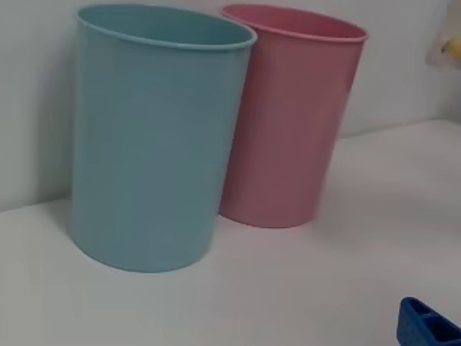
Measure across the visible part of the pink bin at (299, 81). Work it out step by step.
Physical size ≈ 25.7 cm
Edges: (292, 226), (295, 9)
Apparent size = sqrt((295 - 292)^2 + (226 - 9)^2) = 217 px
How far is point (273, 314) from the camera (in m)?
0.47
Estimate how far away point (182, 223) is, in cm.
49.5
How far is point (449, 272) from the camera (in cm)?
55.7
